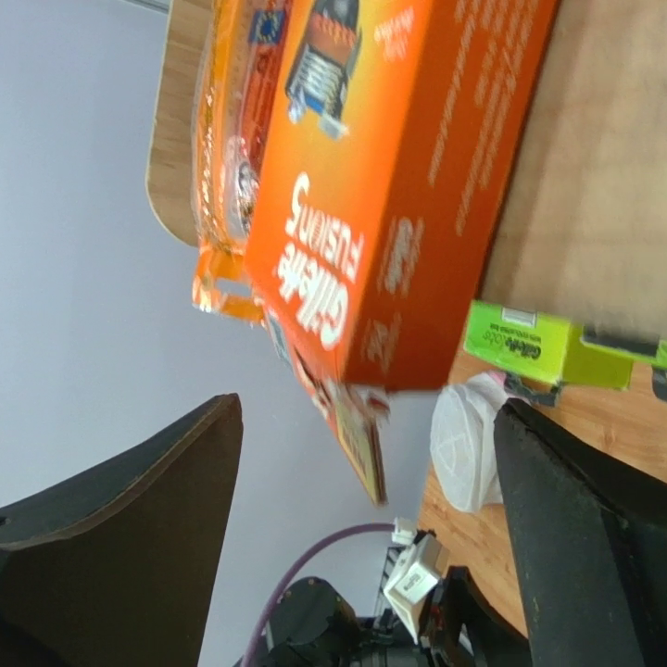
What's the fingertip-to-target distance if the target is the orange box at column 394, row 181?
(a) 12.9 centimeters
(b) 3.0 centimeters
(c) 6.2 centimeters
Answer: c
